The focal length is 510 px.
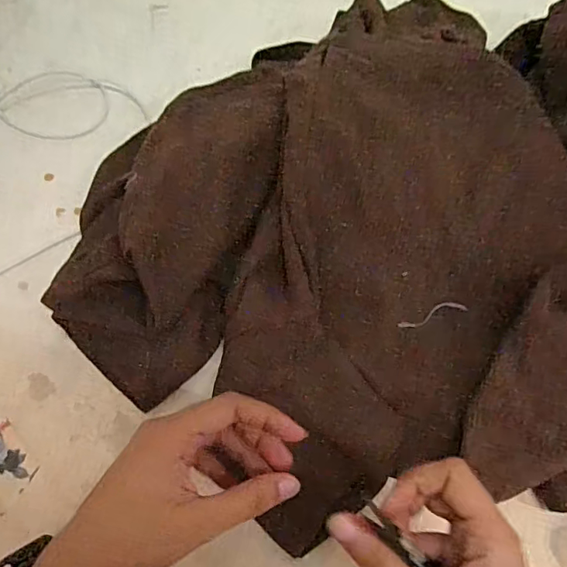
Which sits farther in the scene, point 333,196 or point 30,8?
point 30,8

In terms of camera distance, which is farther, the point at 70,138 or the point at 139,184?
the point at 70,138

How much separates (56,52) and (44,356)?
39.9cm

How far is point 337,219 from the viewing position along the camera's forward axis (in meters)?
0.444

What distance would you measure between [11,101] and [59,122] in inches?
2.43

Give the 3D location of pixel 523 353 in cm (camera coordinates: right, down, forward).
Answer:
(18.7, 6.2, 42.7)

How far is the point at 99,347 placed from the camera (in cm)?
43.0

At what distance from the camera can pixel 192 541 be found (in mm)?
243

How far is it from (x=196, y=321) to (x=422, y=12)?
0.504 metres

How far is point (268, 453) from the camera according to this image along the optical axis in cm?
29.0

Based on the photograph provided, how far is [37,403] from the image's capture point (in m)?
0.409

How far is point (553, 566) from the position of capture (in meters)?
0.377

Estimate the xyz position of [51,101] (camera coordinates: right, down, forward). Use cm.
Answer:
(-26.5, -19.7, 59.6)

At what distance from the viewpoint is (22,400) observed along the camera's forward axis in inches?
16.15

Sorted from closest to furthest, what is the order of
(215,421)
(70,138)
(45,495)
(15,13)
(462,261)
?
(215,421) → (45,495) → (462,261) → (70,138) → (15,13)

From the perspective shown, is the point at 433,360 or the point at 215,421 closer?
the point at 215,421

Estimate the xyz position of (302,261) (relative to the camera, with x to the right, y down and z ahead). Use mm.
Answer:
(13, -13, 434)

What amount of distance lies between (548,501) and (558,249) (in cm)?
20.2

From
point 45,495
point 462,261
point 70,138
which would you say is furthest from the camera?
point 70,138

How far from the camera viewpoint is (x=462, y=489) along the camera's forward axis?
258 millimetres

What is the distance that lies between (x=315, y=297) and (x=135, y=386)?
168mm

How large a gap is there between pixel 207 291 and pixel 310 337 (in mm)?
97

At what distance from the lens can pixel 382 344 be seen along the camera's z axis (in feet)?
1.390
